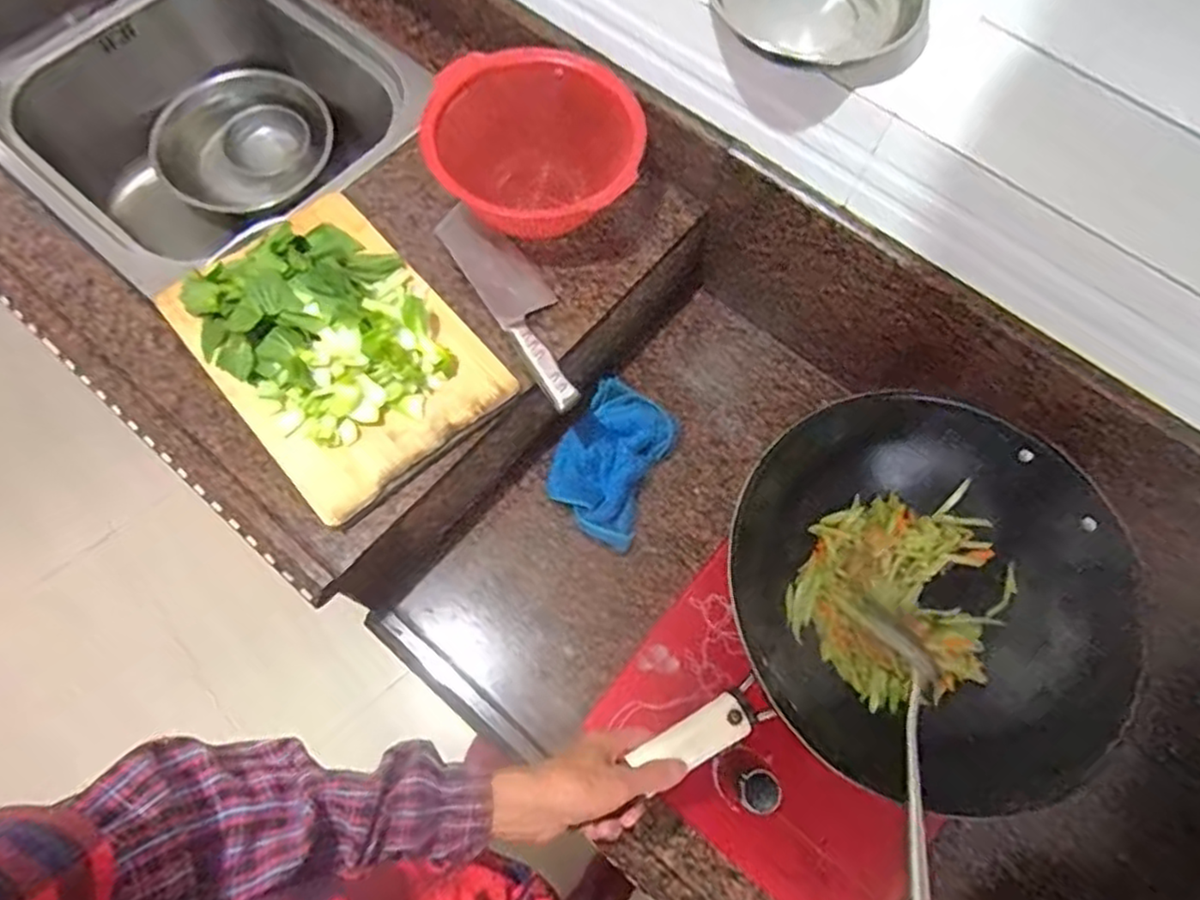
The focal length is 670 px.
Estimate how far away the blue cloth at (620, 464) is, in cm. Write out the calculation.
Opposite edges: (644, 395), (579, 527)
Physical size ≈ 16.6 cm
Size in pixels = sqrt((644 - 579)^2 + (527 - 395)^2) = 147 px
Distance from the camera = focal length * physical size / size in pixels = 670 * 16.6 / 147 = 75.7 cm
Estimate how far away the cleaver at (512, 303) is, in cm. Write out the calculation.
Opposite edges: (450, 211), (579, 399)
Physical size ≈ 23.3 cm
Size in pixels = sqrt((579 - 450)^2 + (399 - 211)^2) = 228 px
Distance from the camera = focal length * physical size / size in pixels = 670 * 23.3 / 228 = 68.5 cm
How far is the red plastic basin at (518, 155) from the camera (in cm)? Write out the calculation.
Opposite edges: (417, 140), (647, 140)
Physical size ≈ 23.8 cm
Size in pixels = 647 - 417 = 230 px
Distance from the camera = focal length * physical size / size in pixels = 670 * 23.8 / 230 = 69.3 cm
